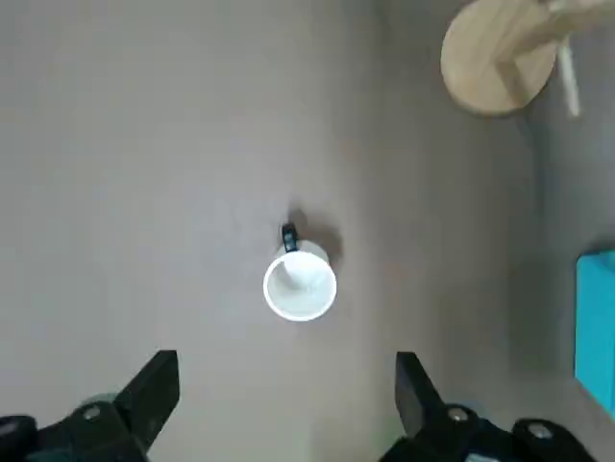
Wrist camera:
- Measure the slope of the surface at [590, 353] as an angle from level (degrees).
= 86
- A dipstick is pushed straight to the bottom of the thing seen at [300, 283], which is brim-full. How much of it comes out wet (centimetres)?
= 8
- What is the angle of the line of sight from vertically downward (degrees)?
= 13
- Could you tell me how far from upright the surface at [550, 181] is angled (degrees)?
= 90
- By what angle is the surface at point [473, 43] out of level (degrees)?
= 3
